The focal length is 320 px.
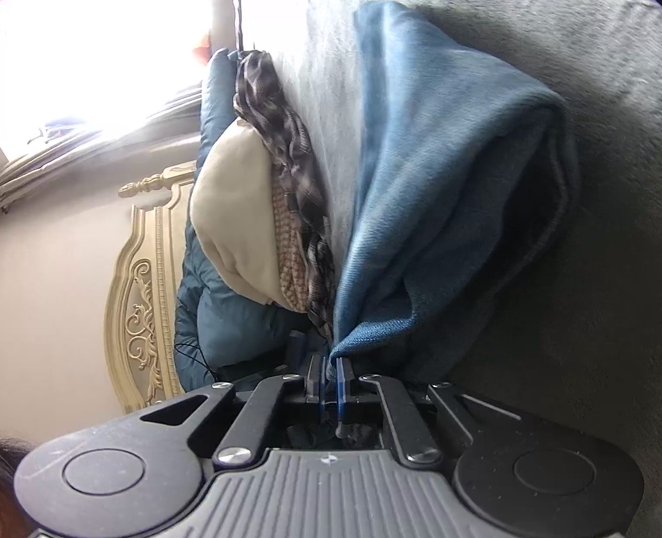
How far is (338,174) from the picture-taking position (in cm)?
35.5

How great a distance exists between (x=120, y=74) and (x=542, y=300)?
2.58 metres

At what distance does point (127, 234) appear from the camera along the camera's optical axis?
1483 millimetres

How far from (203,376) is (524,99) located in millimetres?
926

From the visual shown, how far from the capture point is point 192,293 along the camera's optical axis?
994 millimetres

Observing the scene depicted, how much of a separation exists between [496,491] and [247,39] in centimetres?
104.2

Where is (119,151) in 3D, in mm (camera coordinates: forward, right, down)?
(1640, -1343, -772)

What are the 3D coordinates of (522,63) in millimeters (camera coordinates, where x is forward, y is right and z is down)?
(87, 71, -79)

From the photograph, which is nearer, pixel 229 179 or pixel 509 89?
pixel 509 89

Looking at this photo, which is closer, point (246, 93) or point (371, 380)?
point (371, 380)

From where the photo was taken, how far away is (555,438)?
5.1 cm

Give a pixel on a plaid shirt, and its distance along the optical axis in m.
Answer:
[289,162], 0.472 m

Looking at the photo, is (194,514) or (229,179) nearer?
(194,514)

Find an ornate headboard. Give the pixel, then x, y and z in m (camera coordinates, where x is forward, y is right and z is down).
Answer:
(138, 300), at (1.229, -0.844, 0.126)

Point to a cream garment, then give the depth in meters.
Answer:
[233, 218], 0.575 meters

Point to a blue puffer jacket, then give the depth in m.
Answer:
(211, 317), 0.757 m

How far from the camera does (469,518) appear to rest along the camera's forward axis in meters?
0.04

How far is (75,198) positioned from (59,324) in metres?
0.83

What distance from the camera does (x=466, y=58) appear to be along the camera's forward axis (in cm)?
8.6

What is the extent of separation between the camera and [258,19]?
54.5 centimetres

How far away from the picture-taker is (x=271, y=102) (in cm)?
49.6

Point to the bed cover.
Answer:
(613, 291)
